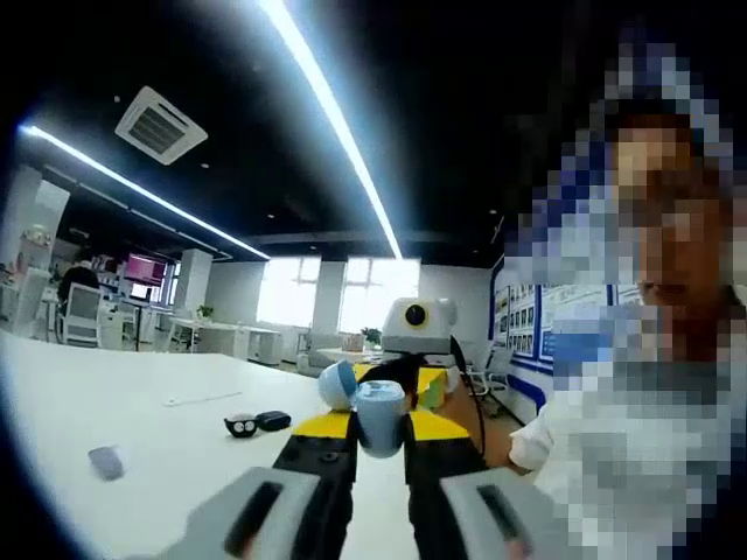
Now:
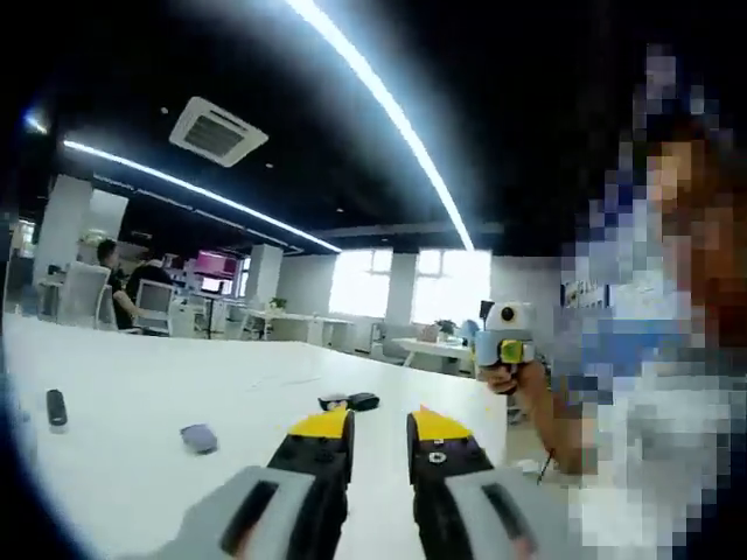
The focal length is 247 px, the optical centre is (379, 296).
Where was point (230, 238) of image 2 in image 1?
[162, 241]
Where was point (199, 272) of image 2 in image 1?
[128, 277]
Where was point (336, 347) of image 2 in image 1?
[262, 358]
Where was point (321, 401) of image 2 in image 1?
[227, 422]
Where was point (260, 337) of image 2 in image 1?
[187, 348]
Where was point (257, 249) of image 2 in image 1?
[187, 254]
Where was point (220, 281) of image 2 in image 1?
[147, 288]
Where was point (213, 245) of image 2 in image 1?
[144, 248]
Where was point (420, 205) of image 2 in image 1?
[353, 212]
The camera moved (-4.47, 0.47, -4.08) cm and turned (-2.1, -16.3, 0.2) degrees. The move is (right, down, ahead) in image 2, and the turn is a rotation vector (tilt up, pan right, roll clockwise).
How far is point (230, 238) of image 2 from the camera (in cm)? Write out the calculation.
Match in image 1: (162, 241)
Lens distortion: too large to triangulate
Depth by eye ≈ 580.3 cm
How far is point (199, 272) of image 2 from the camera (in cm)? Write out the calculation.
Match in image 1: (128, 277)
Lens distortion: too large to triangulate
Depth by eye ≈ 261.9 cm
